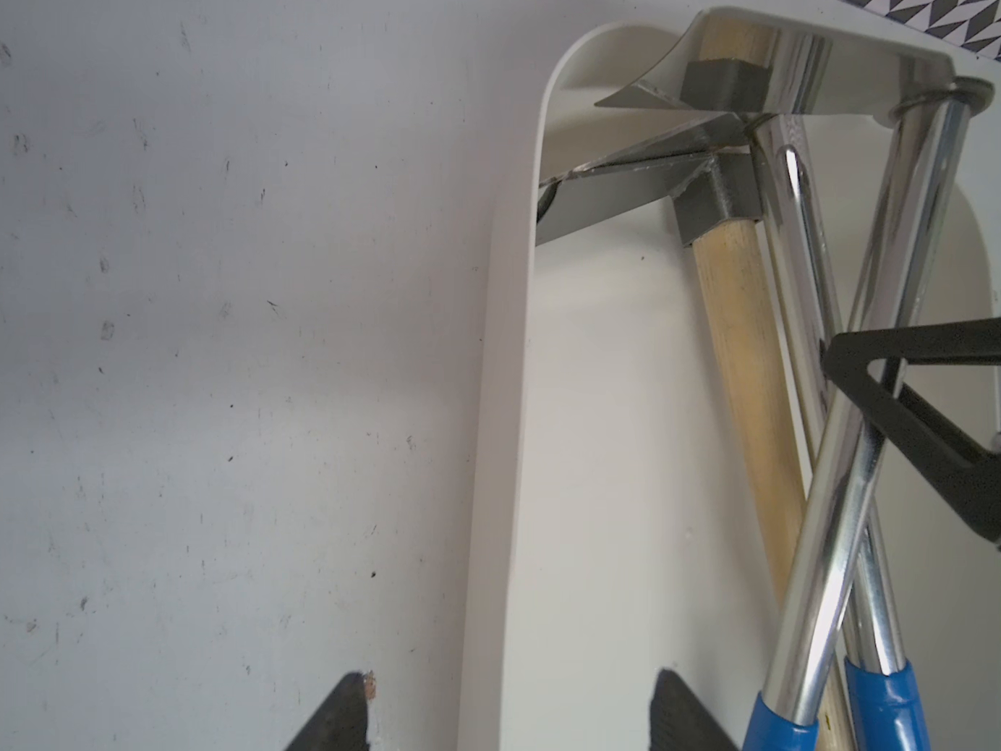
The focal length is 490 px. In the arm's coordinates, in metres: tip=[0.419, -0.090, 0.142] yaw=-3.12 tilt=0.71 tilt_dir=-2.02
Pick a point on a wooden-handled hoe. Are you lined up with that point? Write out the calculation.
Wooden-handled hoe: at (741, 363)
Where the gripper would land, going straight down: (364, 559)
Gap right in the image ≈ 0.180 m
Gap up in the image ≈ 0.084 m
Image right, in the arm's axes = (cos(yaw), sin(yaw)) = (cos(-3.12), sin(-3.12)) = (-1.000, -0.022)
Image up, in the arm's axes = (-sin(yaw), cos(yaw)) = (0.022, -1.000)
Move = gap right × image right + gap up × image up = 0.180 × (-1.000, -0.022) + 0.084 × (0.022, -1.000) = (-0.178, -0.088) m
New position = tip + move = (0.419, -0.090) + (-0.178, -0.088) = (0.241, -0.178) m
Length of the move = √((-0.178)² + (-0.088)²) = 0.199 m
Lined up (within 0.02 m)? 0.199 ≥ 0.02, so no
